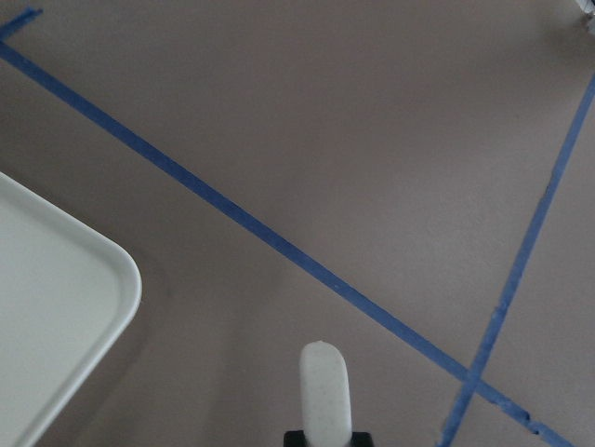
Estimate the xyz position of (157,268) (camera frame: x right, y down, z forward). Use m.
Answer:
(-0.087, 0.027, 0.270)

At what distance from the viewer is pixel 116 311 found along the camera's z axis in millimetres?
255

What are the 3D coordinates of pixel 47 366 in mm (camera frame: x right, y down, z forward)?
(-138, 78, 237)

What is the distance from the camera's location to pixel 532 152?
369 mm

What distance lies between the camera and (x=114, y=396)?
0.24 m

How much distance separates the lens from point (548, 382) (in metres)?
0.31

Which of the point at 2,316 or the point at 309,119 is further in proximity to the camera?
the point at 309,119

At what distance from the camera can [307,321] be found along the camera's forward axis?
0.28m

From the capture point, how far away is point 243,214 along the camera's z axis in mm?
293

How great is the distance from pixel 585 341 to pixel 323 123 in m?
0.26

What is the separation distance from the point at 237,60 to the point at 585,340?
339 millimetres

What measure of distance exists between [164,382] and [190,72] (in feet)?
0.70

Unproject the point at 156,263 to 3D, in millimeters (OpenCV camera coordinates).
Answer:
(-88, 24, 270)

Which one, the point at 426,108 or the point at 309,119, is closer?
the point at 309,119

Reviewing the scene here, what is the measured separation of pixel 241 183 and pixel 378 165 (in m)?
0.11

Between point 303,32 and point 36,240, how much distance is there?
0.815 feet

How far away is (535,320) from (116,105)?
1.112 feet

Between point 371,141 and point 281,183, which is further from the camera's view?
point 371,141

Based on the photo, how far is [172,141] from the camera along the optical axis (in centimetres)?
29.7

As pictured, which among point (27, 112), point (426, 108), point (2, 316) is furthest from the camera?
point (426, 108)

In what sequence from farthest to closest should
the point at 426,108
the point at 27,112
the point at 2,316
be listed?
the point at 426,108 → the point at 27,112 → the point at 2,316

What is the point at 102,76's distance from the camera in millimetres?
299

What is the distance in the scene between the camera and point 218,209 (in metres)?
0.29
